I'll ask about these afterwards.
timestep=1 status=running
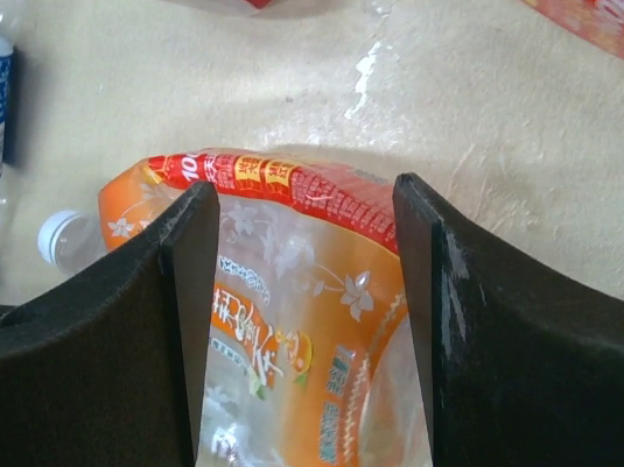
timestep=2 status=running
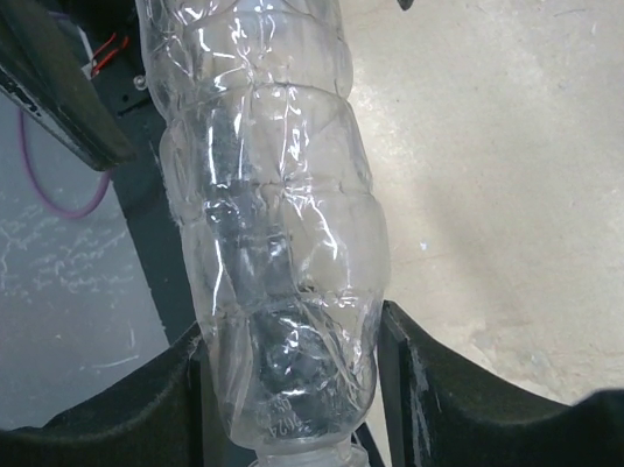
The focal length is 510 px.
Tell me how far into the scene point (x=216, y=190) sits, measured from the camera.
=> approximately 120 mm
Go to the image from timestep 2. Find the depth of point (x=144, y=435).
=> approximately 69 mm
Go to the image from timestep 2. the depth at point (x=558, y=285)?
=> approximately 365 mm
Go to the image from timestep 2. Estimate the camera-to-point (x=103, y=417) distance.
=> approximately 72 mm
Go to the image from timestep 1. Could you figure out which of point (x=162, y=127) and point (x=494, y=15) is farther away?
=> point (x=162, y=127)
